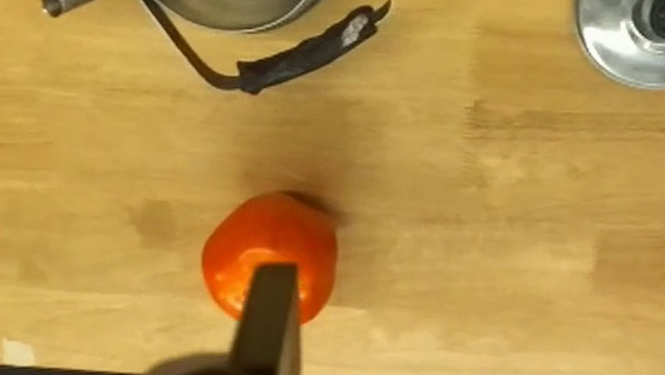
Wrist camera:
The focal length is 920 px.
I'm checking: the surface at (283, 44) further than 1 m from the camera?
no
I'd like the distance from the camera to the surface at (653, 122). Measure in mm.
516 mm
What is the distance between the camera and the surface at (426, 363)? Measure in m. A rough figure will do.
0.64 m
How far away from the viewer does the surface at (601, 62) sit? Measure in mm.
494 mm
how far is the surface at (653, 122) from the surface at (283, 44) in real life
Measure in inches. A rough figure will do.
8 in
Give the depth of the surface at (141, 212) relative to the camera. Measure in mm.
610 mm
